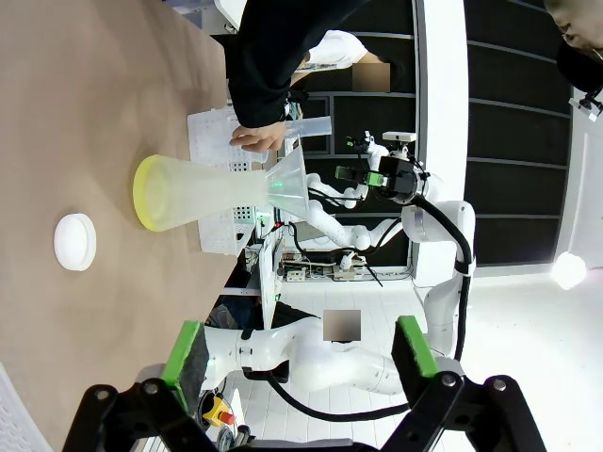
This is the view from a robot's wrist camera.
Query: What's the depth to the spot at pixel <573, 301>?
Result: 3.97 m.
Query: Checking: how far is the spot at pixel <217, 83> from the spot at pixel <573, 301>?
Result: 5.65 m.
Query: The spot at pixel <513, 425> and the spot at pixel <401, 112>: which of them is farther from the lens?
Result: The spot at pixel <401, 112>.
